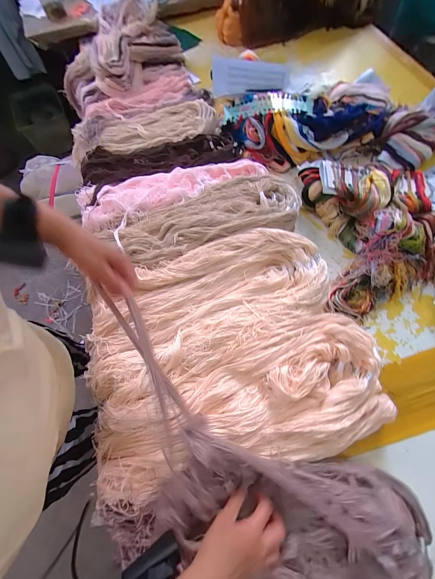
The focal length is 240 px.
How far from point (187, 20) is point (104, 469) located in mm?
1619

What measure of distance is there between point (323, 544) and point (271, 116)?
3.027ft

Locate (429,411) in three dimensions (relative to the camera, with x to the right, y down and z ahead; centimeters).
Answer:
(40.1, 23.1, 46.3)

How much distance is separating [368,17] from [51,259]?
183.5 cm

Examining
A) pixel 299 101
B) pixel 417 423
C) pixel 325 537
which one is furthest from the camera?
pixel 299 101

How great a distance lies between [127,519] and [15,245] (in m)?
0.449

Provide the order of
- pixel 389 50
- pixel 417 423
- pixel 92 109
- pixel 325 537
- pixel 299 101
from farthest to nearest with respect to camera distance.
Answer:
pixel 389 50 → pixel 92 109 → pixel 299 101 → pixel 417 423 → pixel 325 537

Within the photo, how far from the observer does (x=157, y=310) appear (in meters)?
0.492

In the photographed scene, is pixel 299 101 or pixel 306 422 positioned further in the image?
pixel 299 101

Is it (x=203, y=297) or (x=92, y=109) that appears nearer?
(x=203, y=297)

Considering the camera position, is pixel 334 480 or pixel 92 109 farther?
pixel 92 109

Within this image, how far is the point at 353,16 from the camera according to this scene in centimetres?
102.5

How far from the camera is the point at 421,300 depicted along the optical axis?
1.808 ft

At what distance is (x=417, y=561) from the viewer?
1.147 feet

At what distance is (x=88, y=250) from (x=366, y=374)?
501 millimetres

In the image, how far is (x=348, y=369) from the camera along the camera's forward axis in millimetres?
462

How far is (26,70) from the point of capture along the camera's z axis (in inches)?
56.76

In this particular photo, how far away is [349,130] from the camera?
0.680 meters

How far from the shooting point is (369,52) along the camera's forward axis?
1031 millimetres

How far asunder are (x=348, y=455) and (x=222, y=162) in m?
0.721

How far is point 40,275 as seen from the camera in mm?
1331

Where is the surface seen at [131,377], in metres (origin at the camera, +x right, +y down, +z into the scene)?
(-0.155, 0.158, 0.438)

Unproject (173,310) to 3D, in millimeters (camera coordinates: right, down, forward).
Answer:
(-89, 43, 497)
